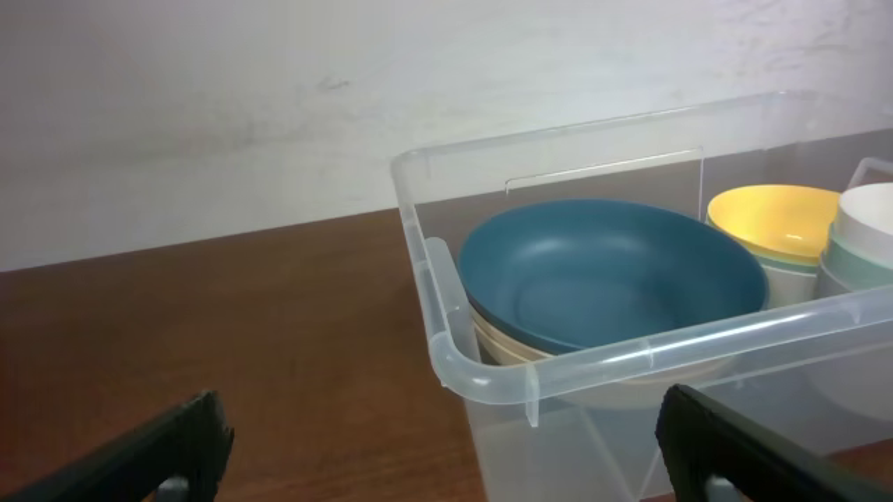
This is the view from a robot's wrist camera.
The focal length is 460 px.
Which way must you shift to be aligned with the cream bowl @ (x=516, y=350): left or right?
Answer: right
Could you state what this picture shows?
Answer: The picture shows a transparent container of colourful tableware on a brown surface, with the fingers of a gripper in the foreground.
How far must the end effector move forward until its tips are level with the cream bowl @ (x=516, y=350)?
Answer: approximately 14.1 centimetres
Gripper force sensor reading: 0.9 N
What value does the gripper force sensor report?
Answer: The gripper force sensor reports 0.9 N.
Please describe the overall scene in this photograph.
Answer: A clear plastic bin holding stacked bowls and cups in several colours stands on a brown wooden surface. A pale wall is visible behind it, and two dark gripper fingers appear at the bottom edge of the view.
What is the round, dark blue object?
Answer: The round, dark blue object is a bowl.
